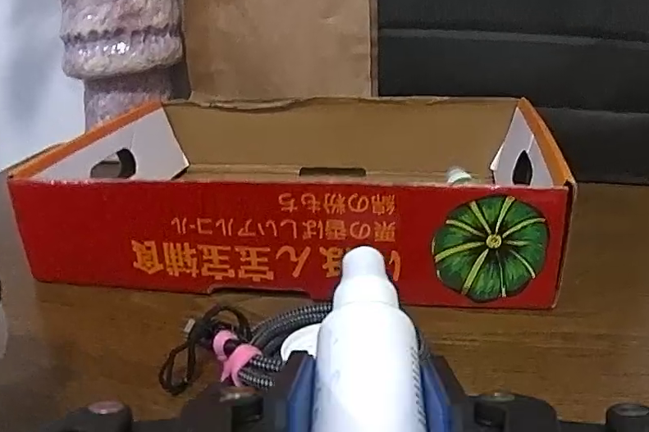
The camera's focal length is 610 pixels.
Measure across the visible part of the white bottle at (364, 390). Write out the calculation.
True span: about 2.1 cm
Edge pixels: (316, 387), (421, 395)
Span in the image = sqrt((421 - 316)^2 + (395 - 387)^2) = 105 px
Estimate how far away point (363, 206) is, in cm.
30.4
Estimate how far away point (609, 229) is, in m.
0.417
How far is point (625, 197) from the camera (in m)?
0.477
